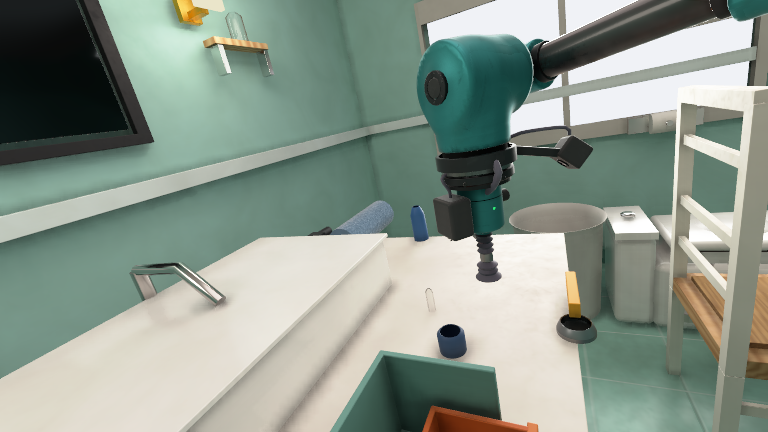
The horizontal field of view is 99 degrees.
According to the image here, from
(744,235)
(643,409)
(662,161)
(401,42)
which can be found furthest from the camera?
(401,42)

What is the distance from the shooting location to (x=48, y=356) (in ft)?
2.140

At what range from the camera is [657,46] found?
6.414ft

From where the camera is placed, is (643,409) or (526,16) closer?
(643,409)

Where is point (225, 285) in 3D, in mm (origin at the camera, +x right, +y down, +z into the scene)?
(-391, 171, 812)

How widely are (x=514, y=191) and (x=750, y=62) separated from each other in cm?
143.5

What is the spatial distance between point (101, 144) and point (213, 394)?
46.16 inches

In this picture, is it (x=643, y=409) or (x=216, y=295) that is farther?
(x=643, y=409)

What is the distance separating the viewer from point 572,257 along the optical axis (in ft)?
5.914

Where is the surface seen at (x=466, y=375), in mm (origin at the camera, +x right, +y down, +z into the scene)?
(104, 201, 415)

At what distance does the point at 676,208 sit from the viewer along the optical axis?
1.282 metres

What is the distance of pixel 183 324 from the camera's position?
26.13 inches

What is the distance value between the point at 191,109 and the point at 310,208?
0.931 meters

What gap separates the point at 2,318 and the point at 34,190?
395 millimetres

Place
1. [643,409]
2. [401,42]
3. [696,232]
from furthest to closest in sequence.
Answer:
[401,42], [696,232], [643,409]

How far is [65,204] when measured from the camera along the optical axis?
1069 millimetres

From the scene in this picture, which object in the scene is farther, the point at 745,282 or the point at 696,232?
the point at 696,232

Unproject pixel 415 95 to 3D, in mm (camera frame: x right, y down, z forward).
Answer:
(256, -978, 2673)

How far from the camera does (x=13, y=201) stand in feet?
3.328

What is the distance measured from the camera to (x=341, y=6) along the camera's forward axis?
2.676 meters

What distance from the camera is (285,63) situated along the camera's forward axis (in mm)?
2114

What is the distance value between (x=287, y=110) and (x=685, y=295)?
86.13 inches

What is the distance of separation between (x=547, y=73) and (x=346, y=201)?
2.421 meters
